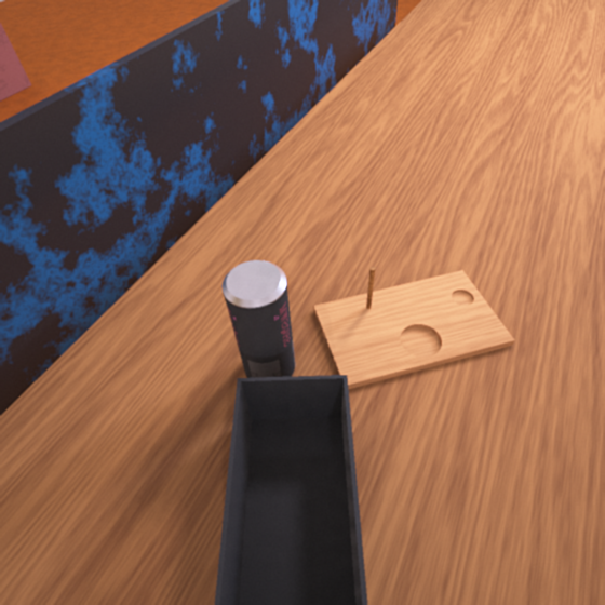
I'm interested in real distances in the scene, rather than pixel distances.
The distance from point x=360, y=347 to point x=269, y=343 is 5 inches.
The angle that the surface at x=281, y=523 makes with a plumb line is 90°.
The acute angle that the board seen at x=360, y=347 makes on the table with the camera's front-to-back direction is 78°.
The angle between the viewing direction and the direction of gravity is 41°.
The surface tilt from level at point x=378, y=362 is 0°.
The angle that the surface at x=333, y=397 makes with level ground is 90°.
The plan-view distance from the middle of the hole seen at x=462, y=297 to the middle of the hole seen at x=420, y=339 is 3 inches.
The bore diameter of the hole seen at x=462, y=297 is 1 inch.
